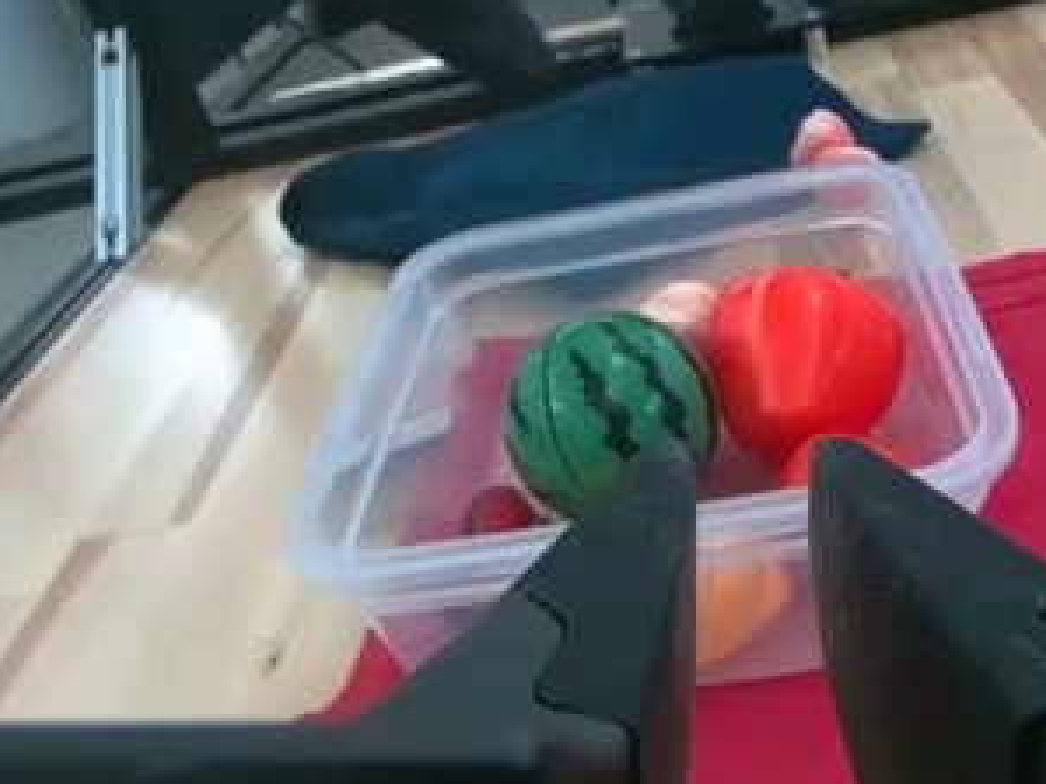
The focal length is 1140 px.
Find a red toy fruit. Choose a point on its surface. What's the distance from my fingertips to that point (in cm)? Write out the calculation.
Where the fingertips would meet: at (750, 479), depth ≈ 10.9 cm
Red toy fruit: at (799, 334), depth ≈ 32.5 cm
Forward = object depth - fingertip depth = 32.5 - 10.9 = 21.6 cm
Right of the fingertips ≈ 3.5 cm
Down from the fingertips ≈ -0.5 cm
Total distance = sqrt(forward^2 + right^2 + down^2) = sqrt(21.6^2 + 3.5^2 + (-0.5)^2) = 21.9 cm
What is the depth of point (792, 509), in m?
0.233
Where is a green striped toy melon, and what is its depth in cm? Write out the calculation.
Location: (613, 400)
Edge pixels: (509, 444), (700, 367)
Size in the image = sqrt((700 - 509)^2 + (444 - 367)^2) = 206 px
Real size ≈ 5.8 cm
Depth = focal length * real size / size in the image = 1140 * 5.8 / 206 = 32.1 cm
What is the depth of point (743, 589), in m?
0.255
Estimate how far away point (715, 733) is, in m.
0.263
